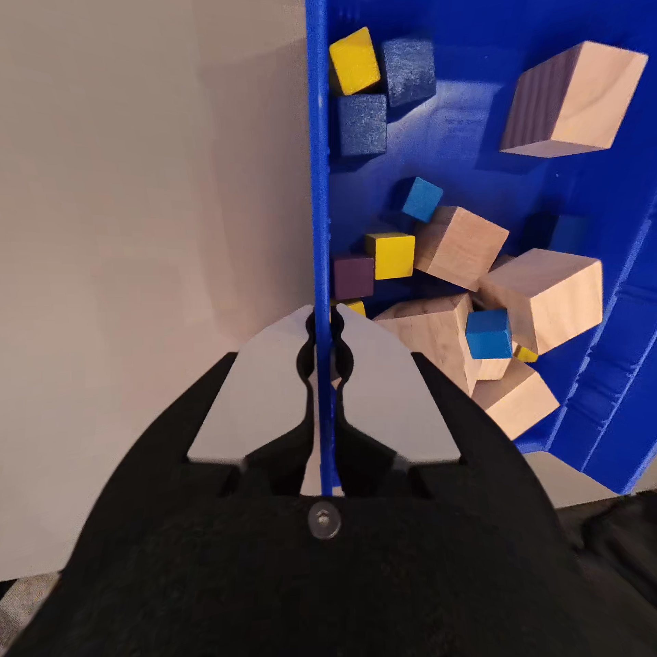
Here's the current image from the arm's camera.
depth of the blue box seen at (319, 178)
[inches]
about 3.5 inches
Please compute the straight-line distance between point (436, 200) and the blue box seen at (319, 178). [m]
about 0.104 metres
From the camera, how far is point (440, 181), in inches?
about 7.0 inches
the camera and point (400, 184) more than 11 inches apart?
nope
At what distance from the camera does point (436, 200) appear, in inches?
about 6.4 inches
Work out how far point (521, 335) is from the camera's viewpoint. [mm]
about 157 millimetres
